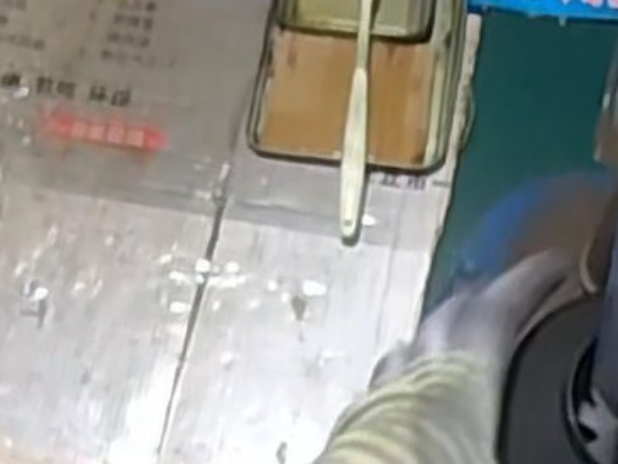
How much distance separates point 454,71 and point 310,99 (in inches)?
3.60

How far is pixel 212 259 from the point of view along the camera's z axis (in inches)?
27.63

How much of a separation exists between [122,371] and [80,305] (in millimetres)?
46

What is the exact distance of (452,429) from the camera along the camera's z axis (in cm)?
42.5

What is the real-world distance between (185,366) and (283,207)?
0.350 feet

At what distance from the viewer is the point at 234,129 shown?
0.732 meters

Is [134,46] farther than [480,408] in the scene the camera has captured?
Yes

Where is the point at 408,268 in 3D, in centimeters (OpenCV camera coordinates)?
(5.7, 2.1, 69.9)

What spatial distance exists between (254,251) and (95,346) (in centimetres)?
10.1

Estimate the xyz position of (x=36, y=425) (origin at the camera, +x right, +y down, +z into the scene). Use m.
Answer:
(-0.144, 0.103, 0.671)

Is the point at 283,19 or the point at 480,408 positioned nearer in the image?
the point at 480,408

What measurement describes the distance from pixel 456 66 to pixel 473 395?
1.149 feet

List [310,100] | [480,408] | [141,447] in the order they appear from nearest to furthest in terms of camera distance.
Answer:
[480,408], [141,447], [310,100]

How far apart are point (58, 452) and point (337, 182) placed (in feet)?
0.694

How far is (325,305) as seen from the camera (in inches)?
27.22

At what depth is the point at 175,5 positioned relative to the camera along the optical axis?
0.774 meters

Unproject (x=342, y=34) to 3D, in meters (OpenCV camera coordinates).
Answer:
(0.021, -0.120, 0.750)

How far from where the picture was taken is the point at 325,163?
716mm

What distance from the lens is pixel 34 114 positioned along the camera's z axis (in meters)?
0.741

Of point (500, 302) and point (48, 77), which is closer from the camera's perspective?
point (500, 302)

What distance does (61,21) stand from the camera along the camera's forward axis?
2.525 ft

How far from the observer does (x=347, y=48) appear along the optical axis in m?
0.746

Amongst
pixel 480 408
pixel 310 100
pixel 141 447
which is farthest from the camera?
pixel 310 100
